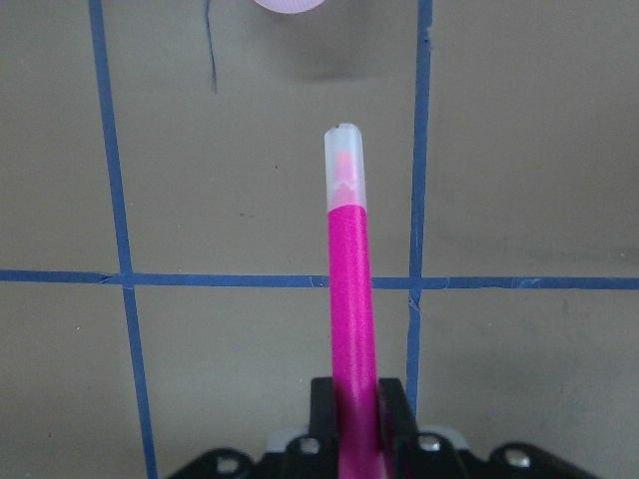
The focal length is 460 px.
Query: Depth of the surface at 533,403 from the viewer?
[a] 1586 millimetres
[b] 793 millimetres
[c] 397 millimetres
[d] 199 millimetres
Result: [c] 397 millimetres
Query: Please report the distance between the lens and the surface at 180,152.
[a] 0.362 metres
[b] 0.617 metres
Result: [a] 0.362 metres
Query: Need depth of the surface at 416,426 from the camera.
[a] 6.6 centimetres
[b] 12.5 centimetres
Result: [b] 12.5 centimetres
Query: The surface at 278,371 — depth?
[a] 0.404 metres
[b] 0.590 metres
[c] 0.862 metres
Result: [a] 0.404 metres
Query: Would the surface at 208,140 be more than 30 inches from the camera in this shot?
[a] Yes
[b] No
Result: [b] No
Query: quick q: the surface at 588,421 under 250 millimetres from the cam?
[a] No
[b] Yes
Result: [a] No
